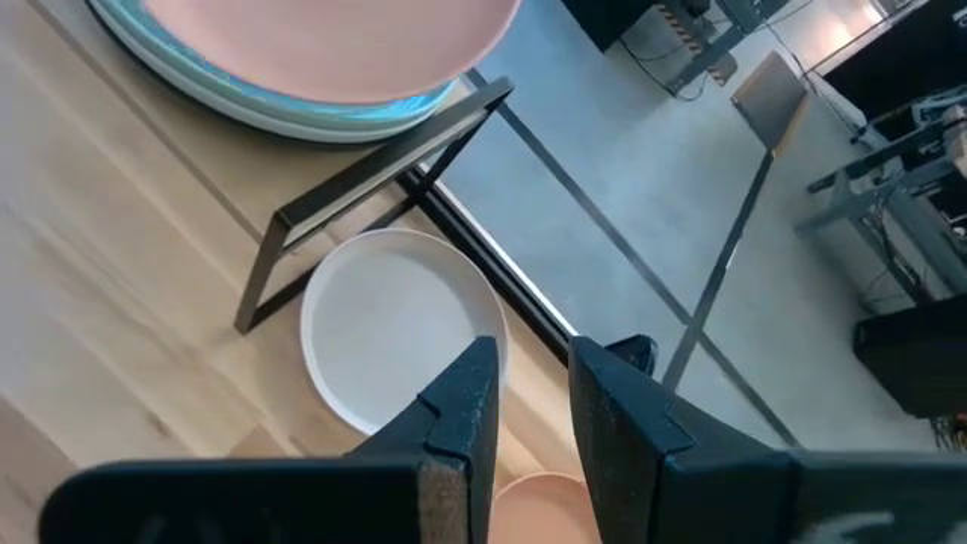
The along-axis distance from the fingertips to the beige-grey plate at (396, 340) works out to 28 cm.
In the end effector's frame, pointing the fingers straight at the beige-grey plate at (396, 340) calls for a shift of 9 cm to the left and 15 cm down.
